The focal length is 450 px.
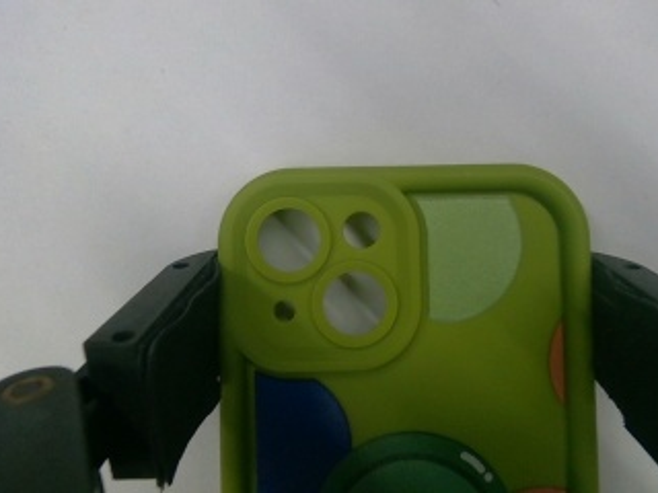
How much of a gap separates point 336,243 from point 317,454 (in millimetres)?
39

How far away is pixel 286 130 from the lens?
0.356 feet

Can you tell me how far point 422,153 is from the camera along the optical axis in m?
0.106

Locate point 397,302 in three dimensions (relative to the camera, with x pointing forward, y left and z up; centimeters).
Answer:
(8.1, -1.3, -1.0)

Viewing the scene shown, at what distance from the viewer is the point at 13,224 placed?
111 millimetres

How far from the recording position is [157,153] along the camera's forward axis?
110 millimetres

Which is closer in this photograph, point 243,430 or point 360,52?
point 243,430

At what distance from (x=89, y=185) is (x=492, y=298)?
3.76 inches

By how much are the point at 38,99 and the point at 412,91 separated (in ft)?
0.297

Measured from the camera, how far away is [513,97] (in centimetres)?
10.6

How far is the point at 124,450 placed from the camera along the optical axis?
6.5cm

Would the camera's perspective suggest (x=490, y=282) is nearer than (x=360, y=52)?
Yes

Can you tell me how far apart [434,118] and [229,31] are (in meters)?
0.054

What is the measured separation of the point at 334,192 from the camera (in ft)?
0.275

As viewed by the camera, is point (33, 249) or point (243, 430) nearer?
point (243, 430)

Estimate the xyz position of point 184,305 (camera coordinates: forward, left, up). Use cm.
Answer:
(7.4, 2.3, -0.9)

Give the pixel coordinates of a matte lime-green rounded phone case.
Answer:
(408,339)

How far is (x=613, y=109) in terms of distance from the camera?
10.4cm
